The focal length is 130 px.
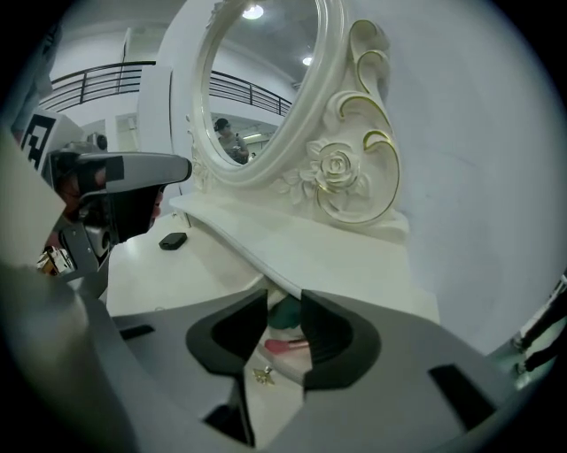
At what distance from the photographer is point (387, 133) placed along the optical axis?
11.5cm

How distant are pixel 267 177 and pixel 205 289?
0.777 ft

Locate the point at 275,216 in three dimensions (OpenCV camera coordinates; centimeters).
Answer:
(-1.5, -1.5, 26.2)

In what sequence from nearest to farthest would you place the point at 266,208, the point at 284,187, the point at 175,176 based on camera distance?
the point at 175,176, the point at 284,187, the point at 266,208

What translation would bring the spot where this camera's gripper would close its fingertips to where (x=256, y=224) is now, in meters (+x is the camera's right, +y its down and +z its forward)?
(-0.039, -0.052, 0.126)

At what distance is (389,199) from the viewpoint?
141mm

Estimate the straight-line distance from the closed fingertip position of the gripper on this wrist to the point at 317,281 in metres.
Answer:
0.042

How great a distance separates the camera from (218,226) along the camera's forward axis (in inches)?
9.00

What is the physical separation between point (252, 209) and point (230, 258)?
12.4 cm

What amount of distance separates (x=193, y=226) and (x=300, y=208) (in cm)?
39.6

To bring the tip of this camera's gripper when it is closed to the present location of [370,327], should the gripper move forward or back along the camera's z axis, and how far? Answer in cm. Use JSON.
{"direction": "back", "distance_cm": 5.9}

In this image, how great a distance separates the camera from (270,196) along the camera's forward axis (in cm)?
27.6

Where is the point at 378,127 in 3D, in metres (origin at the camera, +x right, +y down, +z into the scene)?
(0.116, -0.117, 0.120)

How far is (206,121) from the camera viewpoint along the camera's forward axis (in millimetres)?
357

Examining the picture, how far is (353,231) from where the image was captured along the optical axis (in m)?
0.190

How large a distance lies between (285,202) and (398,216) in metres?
0.189

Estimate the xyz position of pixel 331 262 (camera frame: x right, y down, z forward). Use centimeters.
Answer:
(5.5, 4.3, 14.2)

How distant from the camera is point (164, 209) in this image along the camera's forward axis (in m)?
0.858

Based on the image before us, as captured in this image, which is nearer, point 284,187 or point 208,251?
point 284,187

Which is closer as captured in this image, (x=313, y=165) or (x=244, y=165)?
(x=313, y=165)

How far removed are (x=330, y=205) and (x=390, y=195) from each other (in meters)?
0.085

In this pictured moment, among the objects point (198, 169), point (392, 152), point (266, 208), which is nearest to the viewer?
point (392, 152)

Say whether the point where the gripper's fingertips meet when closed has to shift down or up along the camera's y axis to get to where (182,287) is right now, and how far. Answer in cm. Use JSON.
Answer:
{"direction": "down", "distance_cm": 6.5}

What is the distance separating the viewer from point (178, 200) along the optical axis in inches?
16.86

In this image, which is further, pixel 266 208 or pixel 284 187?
pixel 266 208

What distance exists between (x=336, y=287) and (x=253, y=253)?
0.325 ft

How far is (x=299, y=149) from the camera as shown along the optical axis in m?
0.192
